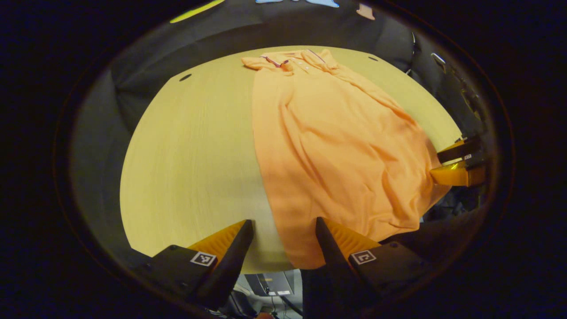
pixel [339, 234] depth estimate: 10.1 centimeters
camera proximity pixel [324, 181] vs the table @ [190, 146]: pixel [324, 181]
lens-to-pixel [277, 203] distance: 15.2 centimeters
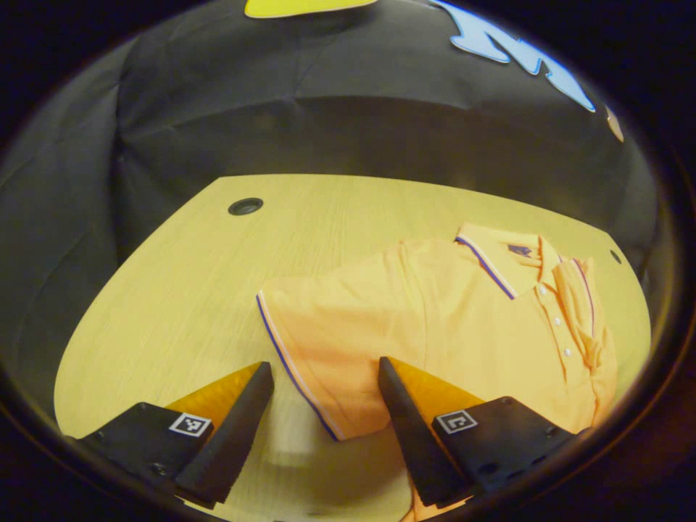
the wooden table @ [188, 275] depth estimate: 21.3 centimeters
camera proximity the polo shirt @ [477, 325] vs pixel [512, 222]: the polo shirt @ [477, 325]
lens-to-pixel [156, 391] distance: 10.5 centimeters
